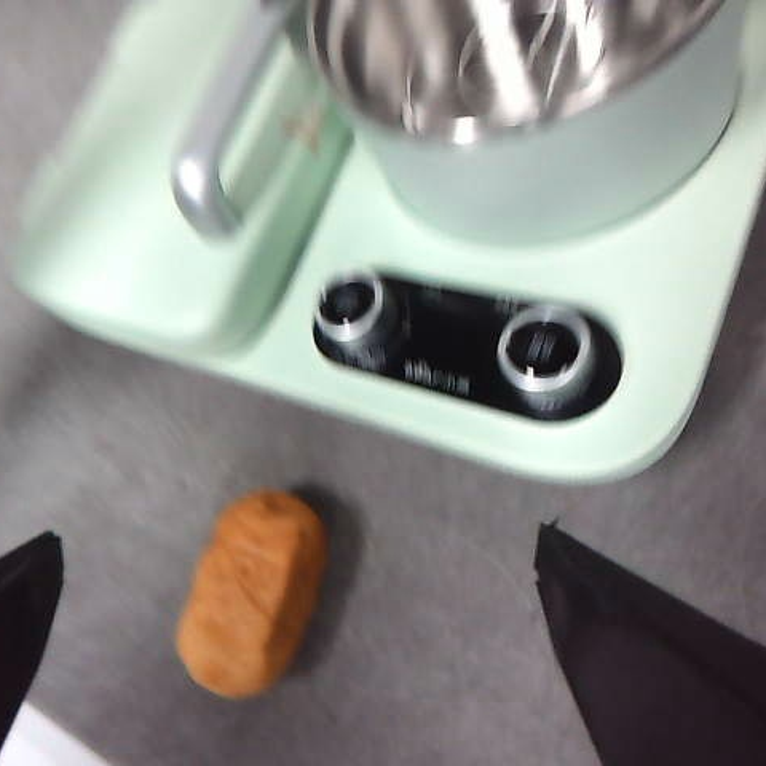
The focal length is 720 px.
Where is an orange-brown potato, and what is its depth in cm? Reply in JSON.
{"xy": [248, 610], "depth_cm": 31.1}
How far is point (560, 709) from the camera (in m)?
0.288
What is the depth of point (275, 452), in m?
0.387
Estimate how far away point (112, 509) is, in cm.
42.1
